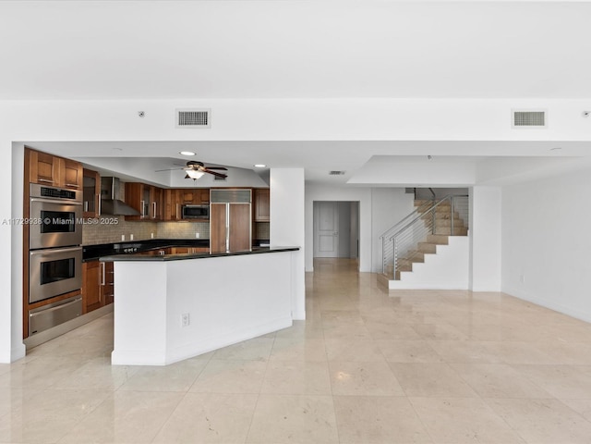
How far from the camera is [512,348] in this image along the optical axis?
11.4 ft

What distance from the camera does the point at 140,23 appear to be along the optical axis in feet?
6.03

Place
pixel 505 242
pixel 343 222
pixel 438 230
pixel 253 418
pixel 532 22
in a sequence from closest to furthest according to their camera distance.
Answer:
pixel 532 22
pixel 253 418
pixel 505 242
pixel 438 230
pixel 343 222

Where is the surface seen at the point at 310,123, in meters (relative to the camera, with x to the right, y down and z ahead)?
(0.15, -0.96, 2.98)

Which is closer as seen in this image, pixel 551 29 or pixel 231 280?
pixel 551 29

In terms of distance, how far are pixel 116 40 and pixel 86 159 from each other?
2.79 meters

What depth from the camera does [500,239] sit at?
6496 mm

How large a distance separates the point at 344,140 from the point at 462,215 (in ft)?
21.0

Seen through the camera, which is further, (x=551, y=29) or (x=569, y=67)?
(x=569, y=67)

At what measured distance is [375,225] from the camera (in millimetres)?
9000

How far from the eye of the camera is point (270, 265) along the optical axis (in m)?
4.05

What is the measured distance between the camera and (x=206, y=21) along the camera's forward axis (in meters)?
1.82

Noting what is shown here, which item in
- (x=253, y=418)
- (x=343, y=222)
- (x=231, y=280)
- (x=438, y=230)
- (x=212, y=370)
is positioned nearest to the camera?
(x=253, y=418)

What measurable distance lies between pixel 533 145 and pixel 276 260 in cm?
315

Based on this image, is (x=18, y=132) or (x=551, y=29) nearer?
(x=551, y=29)

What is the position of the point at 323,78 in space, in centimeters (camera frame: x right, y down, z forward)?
(23, -119, 253)

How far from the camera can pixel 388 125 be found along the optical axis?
2.96 meters

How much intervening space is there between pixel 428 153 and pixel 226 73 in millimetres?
2401

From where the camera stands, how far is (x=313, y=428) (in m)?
2.08

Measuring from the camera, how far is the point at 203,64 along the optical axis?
2322 mm

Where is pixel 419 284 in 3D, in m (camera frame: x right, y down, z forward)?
(2.74, 1.38, 6.77)

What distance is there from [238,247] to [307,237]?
10.3 ft

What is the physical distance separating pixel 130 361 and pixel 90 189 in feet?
9.87
